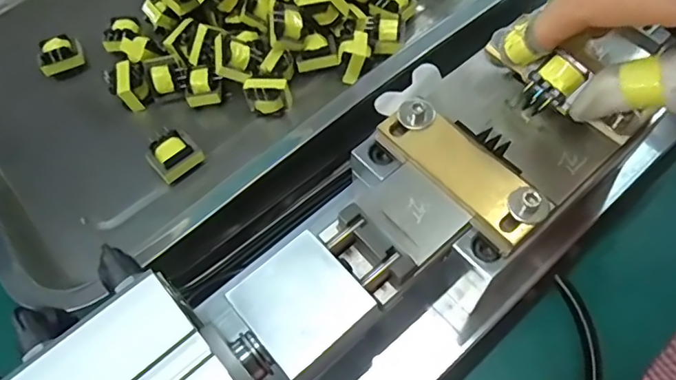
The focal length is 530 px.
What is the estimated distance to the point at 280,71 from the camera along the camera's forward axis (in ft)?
1.015

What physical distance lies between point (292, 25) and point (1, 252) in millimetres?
192

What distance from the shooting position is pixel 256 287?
0.628 ft

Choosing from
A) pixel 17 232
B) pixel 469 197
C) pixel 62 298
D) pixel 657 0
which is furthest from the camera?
pixel 17 232

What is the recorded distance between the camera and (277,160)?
27.7 centimetres

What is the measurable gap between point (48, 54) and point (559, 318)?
337 mm

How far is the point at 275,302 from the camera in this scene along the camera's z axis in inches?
7.43

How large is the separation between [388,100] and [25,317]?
0.624 ft

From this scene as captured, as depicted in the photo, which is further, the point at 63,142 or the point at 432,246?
the point at 63,142

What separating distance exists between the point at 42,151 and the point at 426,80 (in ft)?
0.746

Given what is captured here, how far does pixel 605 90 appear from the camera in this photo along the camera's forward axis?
0.678ft

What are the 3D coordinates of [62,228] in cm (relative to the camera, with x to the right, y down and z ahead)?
(-14.6, 2.0, 28.0)

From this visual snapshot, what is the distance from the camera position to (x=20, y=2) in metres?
0.375

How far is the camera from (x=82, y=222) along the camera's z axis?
283mm

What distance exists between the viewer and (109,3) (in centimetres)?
38.7

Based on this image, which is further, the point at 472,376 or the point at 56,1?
the point at 56,1

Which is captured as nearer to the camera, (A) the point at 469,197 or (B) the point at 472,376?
(A) the point at 469,197

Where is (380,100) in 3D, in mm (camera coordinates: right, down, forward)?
(22, -47, 276)

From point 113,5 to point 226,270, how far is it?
0.224m

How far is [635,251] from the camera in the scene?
0.404 meters

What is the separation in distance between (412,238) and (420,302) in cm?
9.8

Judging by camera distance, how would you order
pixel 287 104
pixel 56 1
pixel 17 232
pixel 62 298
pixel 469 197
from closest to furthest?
pixel 469 197 < pixel 62 298 < pixel 17 232 < pixel 287 104 < pixel 56 1

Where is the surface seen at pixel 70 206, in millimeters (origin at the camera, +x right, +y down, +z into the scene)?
(-148, 9, 291)
